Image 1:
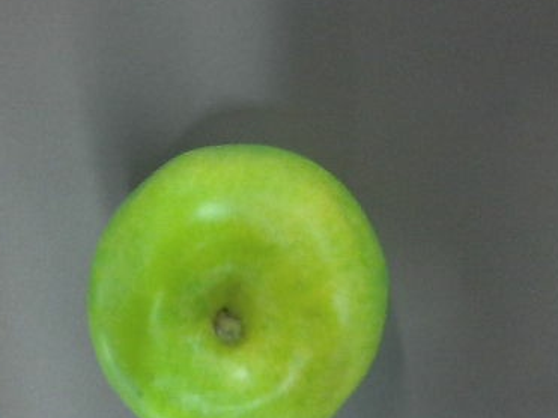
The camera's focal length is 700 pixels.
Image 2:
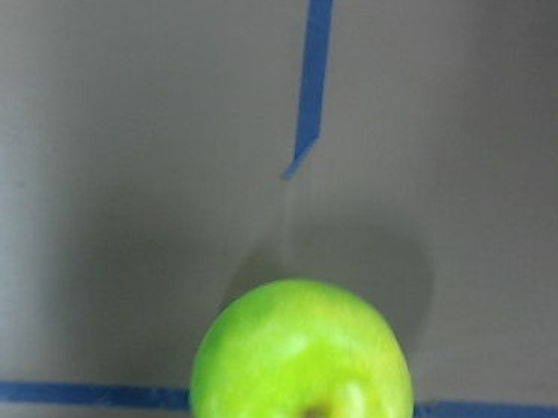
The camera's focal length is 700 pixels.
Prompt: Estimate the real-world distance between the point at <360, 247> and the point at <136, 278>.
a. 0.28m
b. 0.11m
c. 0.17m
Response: b.

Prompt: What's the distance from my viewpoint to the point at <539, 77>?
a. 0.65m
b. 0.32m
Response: b.

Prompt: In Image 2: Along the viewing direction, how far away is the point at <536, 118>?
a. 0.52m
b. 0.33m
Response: b.

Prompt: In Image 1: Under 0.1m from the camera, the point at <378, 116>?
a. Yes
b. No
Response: b.

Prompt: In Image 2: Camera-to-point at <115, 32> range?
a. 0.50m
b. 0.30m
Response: b.

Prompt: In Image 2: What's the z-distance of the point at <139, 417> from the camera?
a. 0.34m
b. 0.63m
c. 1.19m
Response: a.

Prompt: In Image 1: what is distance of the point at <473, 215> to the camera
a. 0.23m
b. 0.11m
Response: a.

